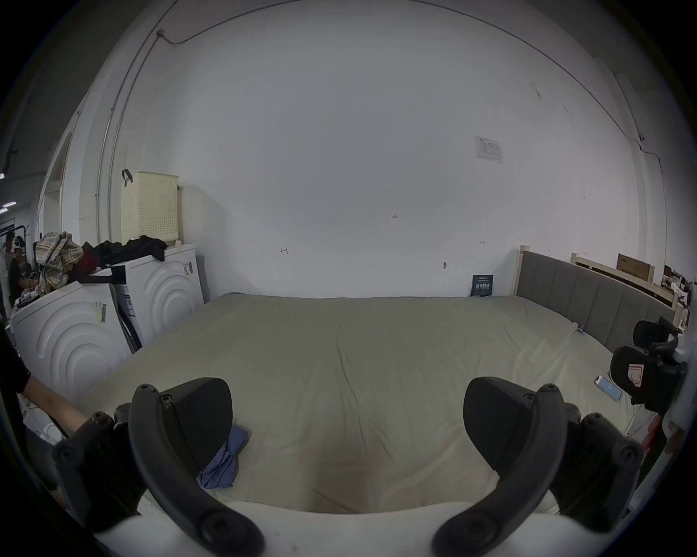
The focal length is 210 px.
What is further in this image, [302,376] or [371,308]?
[371,308]

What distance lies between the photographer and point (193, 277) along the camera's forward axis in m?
1.06

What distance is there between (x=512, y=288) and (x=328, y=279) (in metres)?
1.30

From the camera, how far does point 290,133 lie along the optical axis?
100.0cm

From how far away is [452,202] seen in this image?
1.08m

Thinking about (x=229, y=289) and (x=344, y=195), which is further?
(x=229, y=289)

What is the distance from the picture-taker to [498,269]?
1178mm

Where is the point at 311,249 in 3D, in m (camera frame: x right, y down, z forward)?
(-0.219, -0.174, 1.186)

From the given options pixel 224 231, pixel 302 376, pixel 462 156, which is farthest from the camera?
pixel 224 231

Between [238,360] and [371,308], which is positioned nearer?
[238,360]

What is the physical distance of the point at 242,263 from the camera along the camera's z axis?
4.010 feet

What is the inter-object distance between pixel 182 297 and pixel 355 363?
3.507 feet

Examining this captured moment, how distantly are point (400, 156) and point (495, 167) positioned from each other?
663 millimetres

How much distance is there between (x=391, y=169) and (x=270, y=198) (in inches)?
28.69

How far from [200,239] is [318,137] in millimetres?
1031

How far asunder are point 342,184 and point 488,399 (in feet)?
3.87

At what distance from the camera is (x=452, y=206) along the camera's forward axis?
1.09 m

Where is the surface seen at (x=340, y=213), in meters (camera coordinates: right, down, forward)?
(-0.045, -0.372, 1.128)

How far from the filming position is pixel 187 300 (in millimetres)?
993

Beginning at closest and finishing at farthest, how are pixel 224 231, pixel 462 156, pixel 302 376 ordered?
pixel 302 376 < pixel 462 156 < pixel 224 231

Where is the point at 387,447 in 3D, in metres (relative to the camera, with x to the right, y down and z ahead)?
(0.080, 0.343, 0.325)

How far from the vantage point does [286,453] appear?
30.4cm

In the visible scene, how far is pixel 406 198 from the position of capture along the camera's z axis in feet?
3.58
